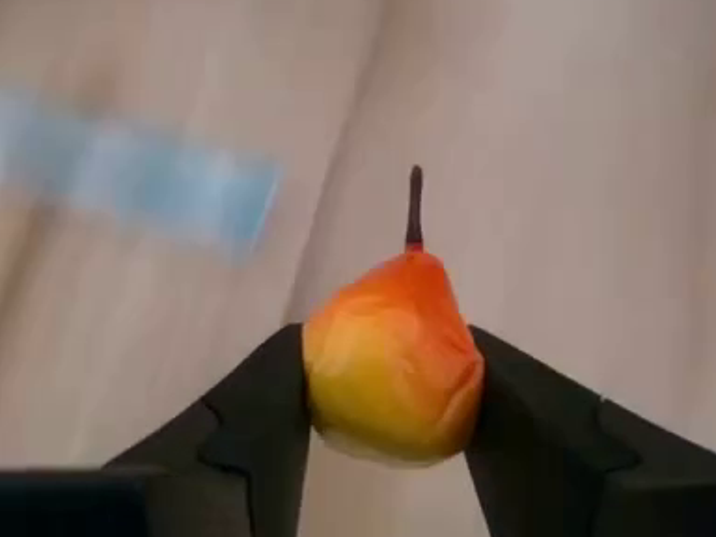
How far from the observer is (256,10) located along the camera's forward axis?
204 mm

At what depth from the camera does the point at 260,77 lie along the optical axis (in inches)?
7.77

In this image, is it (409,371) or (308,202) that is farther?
(308,202)

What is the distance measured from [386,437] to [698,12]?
24.0 cm

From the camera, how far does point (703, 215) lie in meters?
0.214

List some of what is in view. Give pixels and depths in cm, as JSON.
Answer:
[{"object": "small orange-yellow fruit", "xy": [394, 364], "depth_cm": 8.4}]

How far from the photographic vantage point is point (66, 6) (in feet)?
0.629

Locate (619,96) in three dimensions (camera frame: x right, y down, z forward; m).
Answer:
(0.095, -0.063, 0.222)

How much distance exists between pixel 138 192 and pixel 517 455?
137 mm

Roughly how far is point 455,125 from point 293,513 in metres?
0.151

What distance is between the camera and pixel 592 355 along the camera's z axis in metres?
0.192

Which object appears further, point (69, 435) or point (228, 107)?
point (228, 107)

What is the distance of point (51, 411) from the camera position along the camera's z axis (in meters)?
0.158

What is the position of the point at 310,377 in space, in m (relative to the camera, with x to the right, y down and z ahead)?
(-0.007, 0.016, 0.087)

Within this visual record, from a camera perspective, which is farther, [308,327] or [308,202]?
[308,202]

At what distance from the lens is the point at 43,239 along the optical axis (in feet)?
0.555

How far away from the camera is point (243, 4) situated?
204mm

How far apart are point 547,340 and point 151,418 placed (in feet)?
0.391
